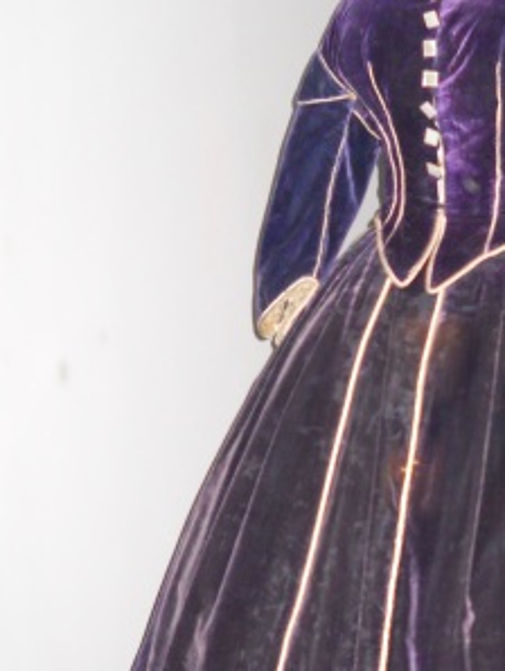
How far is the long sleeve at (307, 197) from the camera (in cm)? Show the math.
Edge pixels: (343, 86), (272, 344)
True size ≈ 33.3 cm
Size in the image = sqrt((343 - 272)^2 + (344 - 86)^2) = 268 px
Focal length ≈ 1540 px
Distance = focal length * true size / size in the image = 1540 * 33.3 / 268 = 191.4 cm
